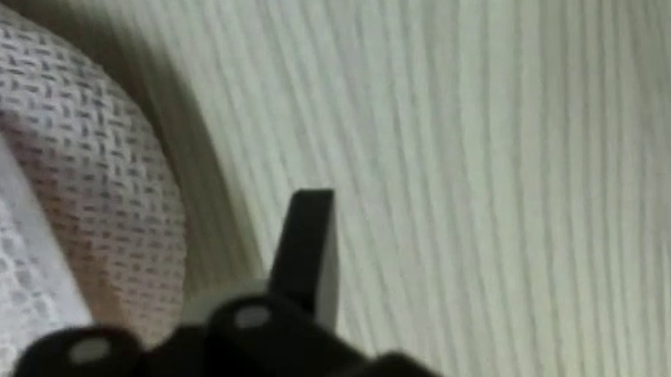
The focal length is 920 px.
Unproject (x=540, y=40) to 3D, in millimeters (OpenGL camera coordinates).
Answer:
(52, 38, -229)

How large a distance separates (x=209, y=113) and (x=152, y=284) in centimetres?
5.0

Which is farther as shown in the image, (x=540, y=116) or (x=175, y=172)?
(x=175, y=172)

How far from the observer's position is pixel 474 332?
0.261 metres

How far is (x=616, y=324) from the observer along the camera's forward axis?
249 mm

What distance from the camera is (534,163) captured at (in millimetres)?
240

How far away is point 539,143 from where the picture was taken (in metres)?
0.238

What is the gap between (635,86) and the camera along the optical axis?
0.226 m

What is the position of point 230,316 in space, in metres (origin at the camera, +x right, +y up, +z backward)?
(-0.013, -0.016, -0.117)

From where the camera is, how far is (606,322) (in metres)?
0.249

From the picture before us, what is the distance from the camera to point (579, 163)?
0.237 metres

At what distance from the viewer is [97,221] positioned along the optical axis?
0.785 feet

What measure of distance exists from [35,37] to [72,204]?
0.148ft

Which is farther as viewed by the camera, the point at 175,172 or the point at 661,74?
the point at 175,172

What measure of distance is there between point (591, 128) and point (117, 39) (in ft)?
0.434

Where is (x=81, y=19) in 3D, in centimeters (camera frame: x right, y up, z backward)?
(-7.1, 4.8, -26.2)

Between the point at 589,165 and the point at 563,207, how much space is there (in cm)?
1.4

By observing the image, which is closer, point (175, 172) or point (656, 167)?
point (656, 167)

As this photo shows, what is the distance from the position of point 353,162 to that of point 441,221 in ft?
0.095

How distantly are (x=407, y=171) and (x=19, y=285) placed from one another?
101 mm

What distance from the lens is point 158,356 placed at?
0.120m
